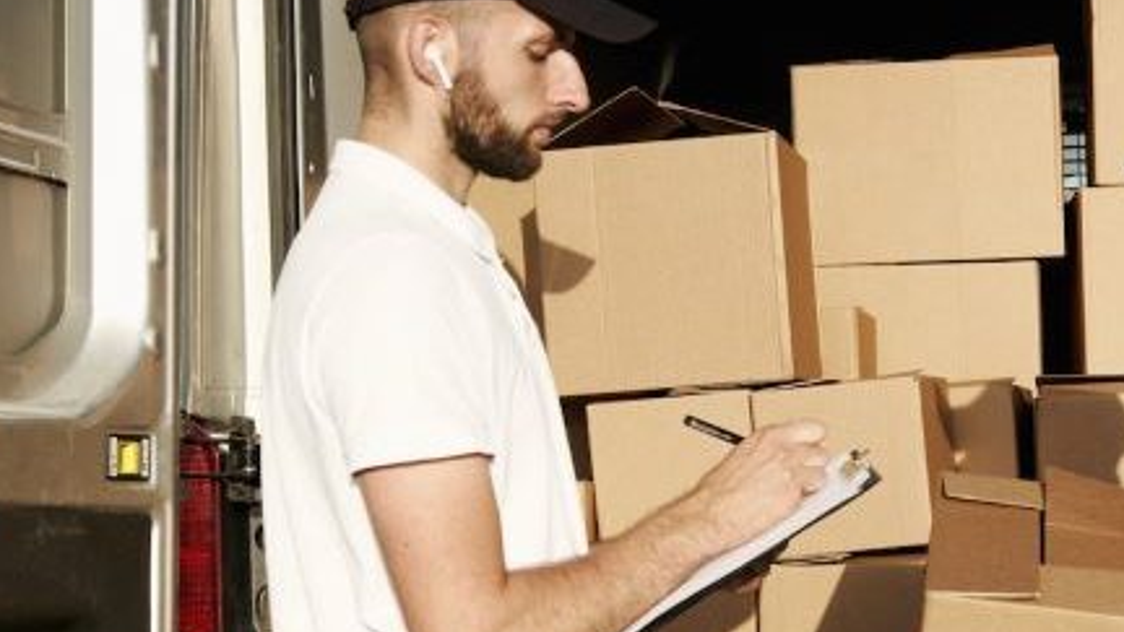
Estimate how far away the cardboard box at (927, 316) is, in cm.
374.0
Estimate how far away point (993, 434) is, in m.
3.619
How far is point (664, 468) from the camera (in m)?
3.428
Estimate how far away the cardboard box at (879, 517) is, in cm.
339.1
